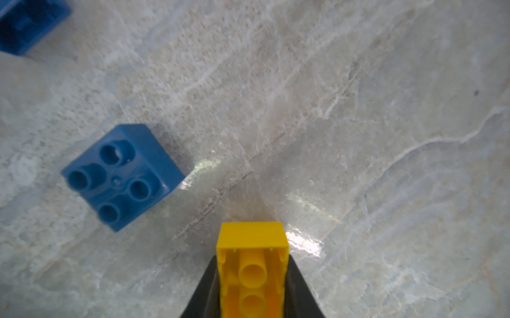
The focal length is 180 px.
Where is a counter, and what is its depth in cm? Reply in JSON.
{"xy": [358, 138], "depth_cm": 9.4}
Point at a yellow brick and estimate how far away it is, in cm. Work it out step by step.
Location: (251, 236)
Edges: (218, 270), (286, 270)
Size in the image = 286 - 218 = 68 px
True size ≈ 3.0 cm
Depth = focal length × true size / size in the image = 180 × 3.0 / 68 = 7.9 cm
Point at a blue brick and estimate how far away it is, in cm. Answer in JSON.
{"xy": [121, 176], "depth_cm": 7.3}
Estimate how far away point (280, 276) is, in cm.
7.9
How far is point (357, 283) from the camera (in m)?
0.113
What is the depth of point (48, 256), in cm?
9.8
